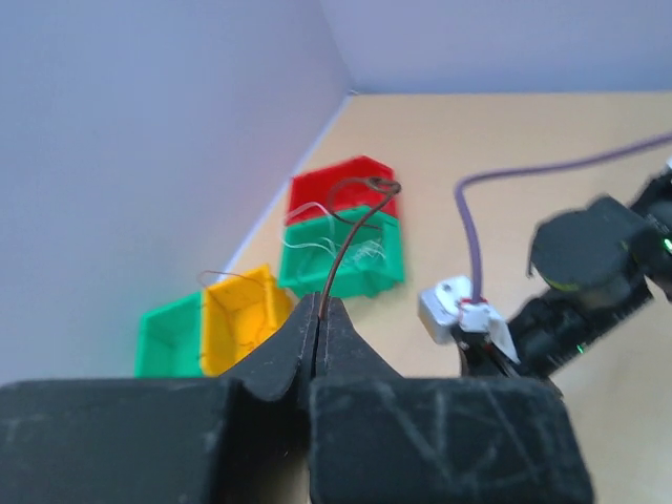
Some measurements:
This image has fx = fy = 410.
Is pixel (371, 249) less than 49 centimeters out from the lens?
No

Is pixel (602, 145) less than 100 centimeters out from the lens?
Yes

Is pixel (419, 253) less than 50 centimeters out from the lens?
No

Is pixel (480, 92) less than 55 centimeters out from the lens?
No

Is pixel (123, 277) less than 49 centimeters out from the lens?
No

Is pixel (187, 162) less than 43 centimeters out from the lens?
No

